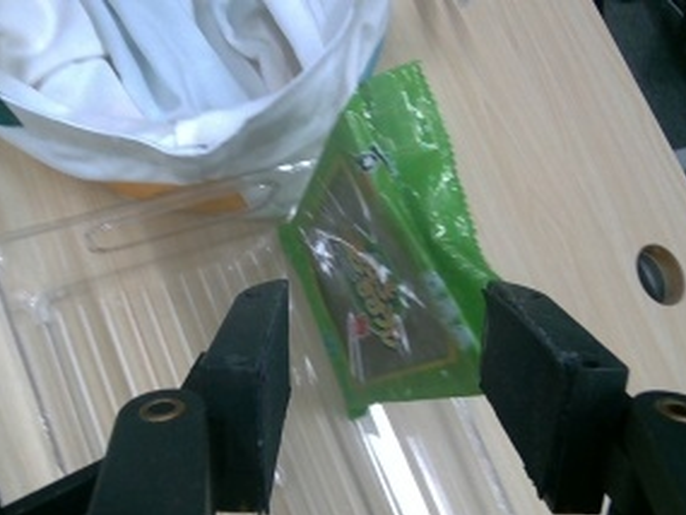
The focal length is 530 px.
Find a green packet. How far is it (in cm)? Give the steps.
Pixel: (379, 234)
Edges: (339, 116), (435, 399)
Apparent size = sqrt((435 - 339)**2 + (399 - 116)**2) = 299 px
True size ~ 11.1 cm
Distance = focal length * true size / apparent size = 530 * 11.1 / 299 = 19.7 cm
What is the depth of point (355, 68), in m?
0.246
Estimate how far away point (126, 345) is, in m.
0.264
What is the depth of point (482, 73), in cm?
39.5
